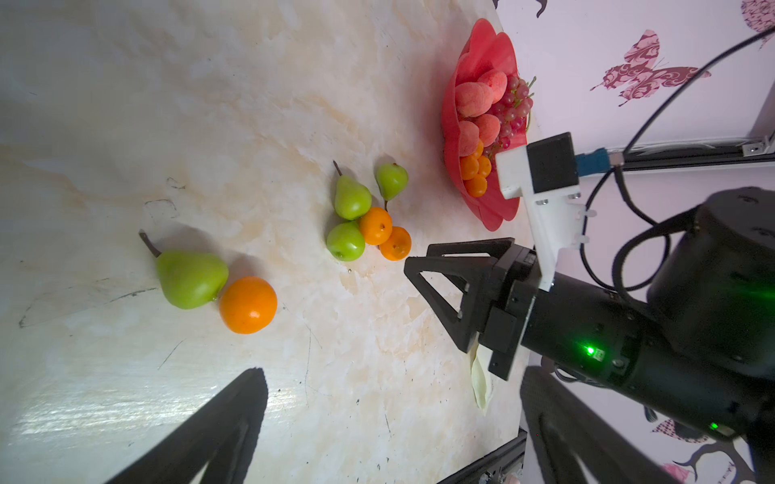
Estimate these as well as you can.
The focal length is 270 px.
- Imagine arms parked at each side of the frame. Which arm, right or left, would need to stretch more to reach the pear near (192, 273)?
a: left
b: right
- b: right
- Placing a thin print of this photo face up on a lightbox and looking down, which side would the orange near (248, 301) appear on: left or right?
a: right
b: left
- b: left
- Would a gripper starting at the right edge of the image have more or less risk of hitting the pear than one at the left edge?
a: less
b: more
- a: less
